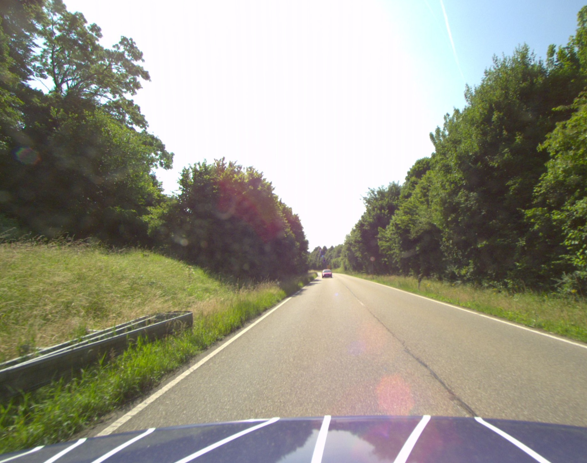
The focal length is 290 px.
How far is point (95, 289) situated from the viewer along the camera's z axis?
8.86m

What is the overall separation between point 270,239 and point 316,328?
21.0 metres

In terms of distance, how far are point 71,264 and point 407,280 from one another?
19992mm

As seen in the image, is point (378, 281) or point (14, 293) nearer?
point (14, 293)

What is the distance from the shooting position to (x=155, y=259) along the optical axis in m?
17.0

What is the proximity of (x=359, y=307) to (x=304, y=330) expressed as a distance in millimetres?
4624

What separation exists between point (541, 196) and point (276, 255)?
83.0 feet

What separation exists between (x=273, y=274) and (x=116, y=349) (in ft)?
85.2

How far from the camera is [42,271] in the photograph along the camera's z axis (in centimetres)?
973

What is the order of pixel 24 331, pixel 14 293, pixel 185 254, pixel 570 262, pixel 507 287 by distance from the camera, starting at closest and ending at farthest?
pixel 24 331 → pixel 14 293 → pixel 570 262 → pixel 507 287 → pixel 185 254

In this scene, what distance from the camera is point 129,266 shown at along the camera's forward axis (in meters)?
14.0

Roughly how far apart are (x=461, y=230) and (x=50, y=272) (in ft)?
56.1

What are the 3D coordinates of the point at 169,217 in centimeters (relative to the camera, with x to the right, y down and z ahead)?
(-928, -92, 2410)

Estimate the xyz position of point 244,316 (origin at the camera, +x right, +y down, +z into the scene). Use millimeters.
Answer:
(-1468, 2604, 8880)

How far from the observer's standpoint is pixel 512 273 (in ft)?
35.4

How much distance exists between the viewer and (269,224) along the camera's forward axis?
27.3 m

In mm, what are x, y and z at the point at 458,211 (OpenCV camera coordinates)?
(8399, -1017, 14209)

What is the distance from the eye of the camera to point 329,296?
16.3 m

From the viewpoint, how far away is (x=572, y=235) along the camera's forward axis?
737 cm

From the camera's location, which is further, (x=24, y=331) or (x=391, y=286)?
(x=391, y=286)

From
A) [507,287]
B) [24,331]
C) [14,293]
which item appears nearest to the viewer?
[24,331]

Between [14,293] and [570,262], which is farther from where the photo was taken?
[570,262]

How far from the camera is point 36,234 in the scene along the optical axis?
20.3m
